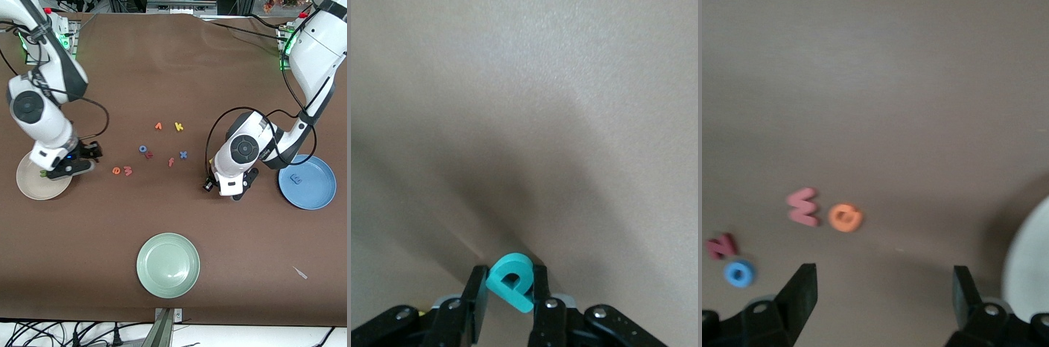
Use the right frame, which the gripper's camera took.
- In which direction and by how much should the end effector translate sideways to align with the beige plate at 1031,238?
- 11.5 cm right
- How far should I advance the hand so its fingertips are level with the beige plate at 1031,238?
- 7.2 cm
